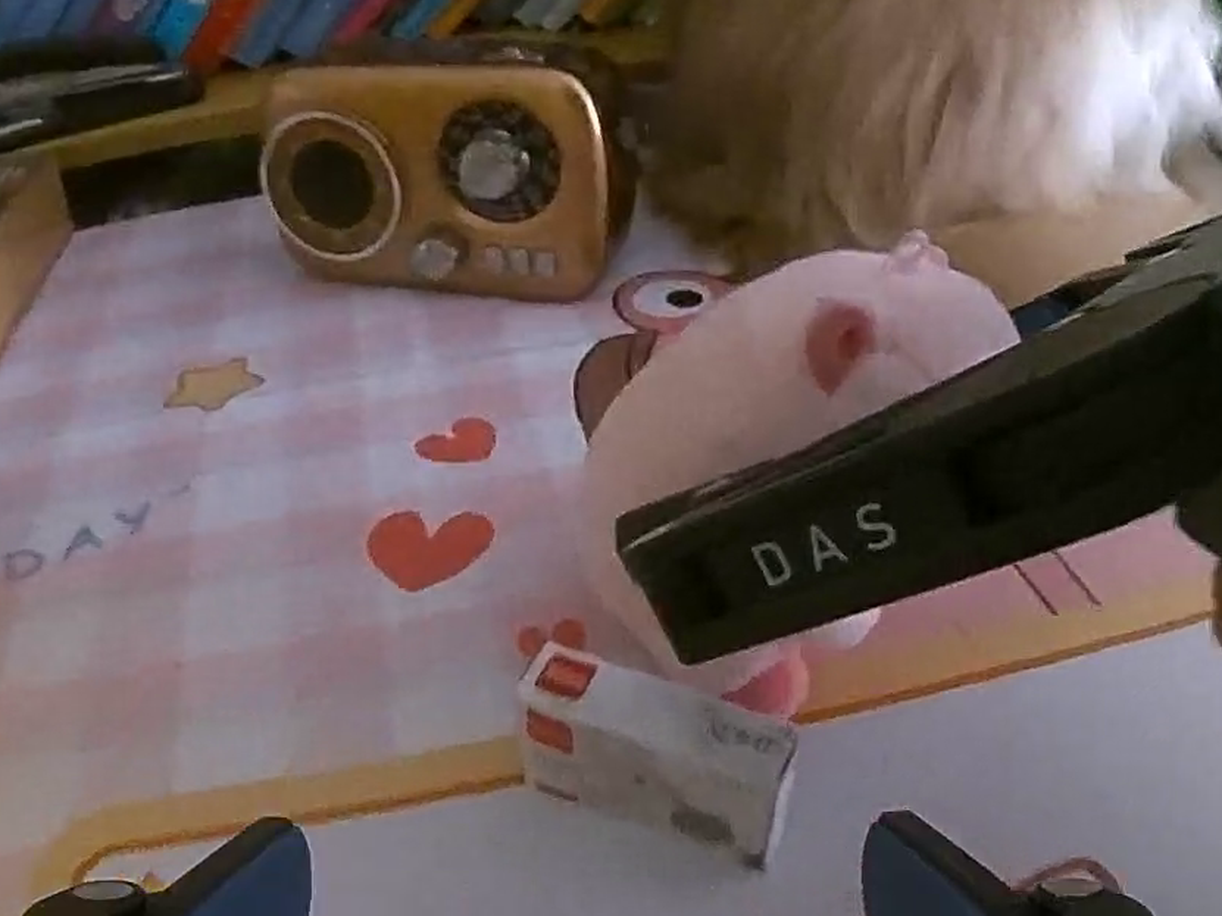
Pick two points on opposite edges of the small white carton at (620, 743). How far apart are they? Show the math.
Real size ~ 5.2 cm
Edges: (522, 710), (784, 799)
Size in pixels = sqrt((784 - 522)**2 + (799 - 710)**2) = 277 px
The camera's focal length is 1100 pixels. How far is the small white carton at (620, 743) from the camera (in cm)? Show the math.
Distance = focal length * real size / size in pixels = 1100 * 5.2 / 277 = 20.6 cm
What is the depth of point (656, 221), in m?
0.432
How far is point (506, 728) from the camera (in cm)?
23.8
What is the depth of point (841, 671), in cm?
24.6
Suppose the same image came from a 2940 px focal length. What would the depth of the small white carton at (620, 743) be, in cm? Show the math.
Distance = focal length * real size / size in pixels = 2940 * 5.2 / 277 = 55.2 cm
